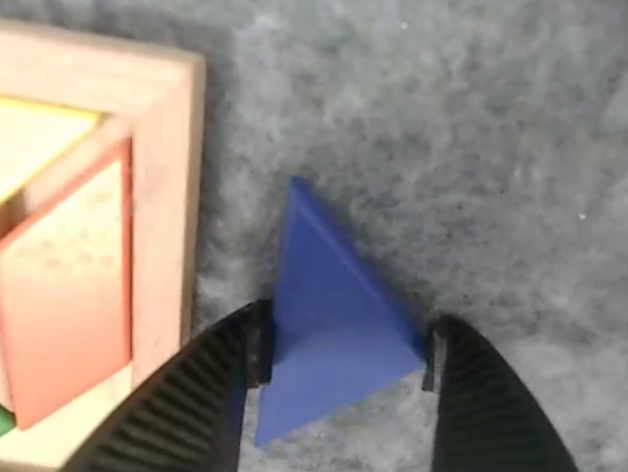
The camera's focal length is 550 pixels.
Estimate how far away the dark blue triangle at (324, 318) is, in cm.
11.8
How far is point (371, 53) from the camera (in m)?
0.094
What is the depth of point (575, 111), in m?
0.097
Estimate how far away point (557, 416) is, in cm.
13.1
